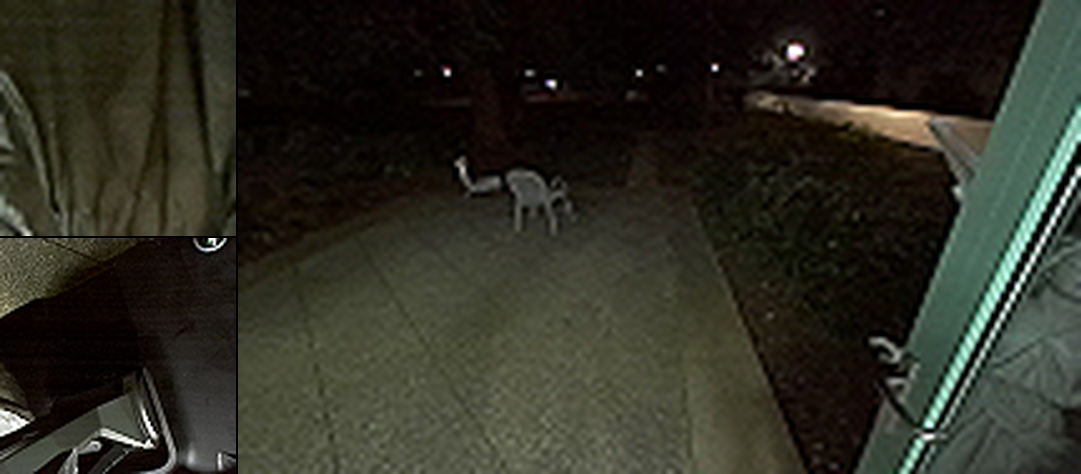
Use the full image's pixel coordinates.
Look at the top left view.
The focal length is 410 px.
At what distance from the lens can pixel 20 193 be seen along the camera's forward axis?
13.6 cm

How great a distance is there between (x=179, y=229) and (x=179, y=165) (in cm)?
2.2

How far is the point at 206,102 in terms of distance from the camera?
15.0 centimetres

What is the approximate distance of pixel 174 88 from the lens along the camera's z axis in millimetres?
151

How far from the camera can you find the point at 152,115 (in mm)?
148

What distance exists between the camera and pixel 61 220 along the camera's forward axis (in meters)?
0.14

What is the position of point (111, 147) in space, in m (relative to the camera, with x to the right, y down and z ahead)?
(-0.003, 0.010, 0.143)

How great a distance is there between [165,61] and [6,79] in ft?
0.19

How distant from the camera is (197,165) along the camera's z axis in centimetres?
14.5

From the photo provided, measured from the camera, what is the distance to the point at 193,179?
0.14 m

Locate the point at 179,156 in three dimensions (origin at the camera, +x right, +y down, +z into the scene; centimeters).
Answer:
(2.1, 1.4, 14.6)

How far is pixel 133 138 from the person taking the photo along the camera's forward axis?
0.476 feet

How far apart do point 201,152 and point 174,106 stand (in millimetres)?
19

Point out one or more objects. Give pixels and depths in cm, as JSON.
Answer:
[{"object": "trash bag", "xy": [29, 97], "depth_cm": 14.1}]
